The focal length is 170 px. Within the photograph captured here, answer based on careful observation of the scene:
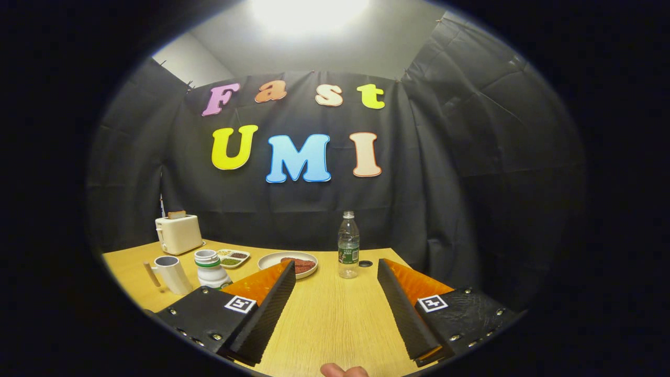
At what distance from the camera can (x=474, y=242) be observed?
1.776 feet

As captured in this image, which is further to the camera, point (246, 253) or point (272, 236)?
point (272, 236)

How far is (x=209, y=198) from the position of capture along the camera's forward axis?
798 millimetres

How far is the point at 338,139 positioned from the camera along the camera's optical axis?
87.6 centimetres

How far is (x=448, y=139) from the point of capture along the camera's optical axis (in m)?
0.649

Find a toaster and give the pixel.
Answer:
(178, 233)

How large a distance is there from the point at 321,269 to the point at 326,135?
2.438 feet

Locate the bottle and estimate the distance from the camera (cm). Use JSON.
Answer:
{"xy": [348, 244], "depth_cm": 43.2}

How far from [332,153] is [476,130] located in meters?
0.724

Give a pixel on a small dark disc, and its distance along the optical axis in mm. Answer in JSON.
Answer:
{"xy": [366, 264], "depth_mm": 533}

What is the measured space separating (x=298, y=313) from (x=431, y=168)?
2.786 ft

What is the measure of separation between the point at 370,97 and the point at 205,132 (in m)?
1.111

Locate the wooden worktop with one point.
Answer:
(335, 324)

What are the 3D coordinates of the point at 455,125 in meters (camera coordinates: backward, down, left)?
(-0.599, -0.369, -0.541)

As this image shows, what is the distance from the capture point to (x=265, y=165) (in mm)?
838

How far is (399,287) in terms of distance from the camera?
0.299 feet

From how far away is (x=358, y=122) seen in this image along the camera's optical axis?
0.889 m

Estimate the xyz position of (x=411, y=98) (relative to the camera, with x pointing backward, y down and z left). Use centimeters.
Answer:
(-85.1, -70.1, -45.9)

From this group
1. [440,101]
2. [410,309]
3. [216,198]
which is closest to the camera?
[410,309]

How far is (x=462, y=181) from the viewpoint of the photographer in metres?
0.608

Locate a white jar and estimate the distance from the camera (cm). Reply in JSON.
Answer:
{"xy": [210, 268], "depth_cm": 16.2}

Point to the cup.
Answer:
[171, 273]

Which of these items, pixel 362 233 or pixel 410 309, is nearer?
pixel 410 309
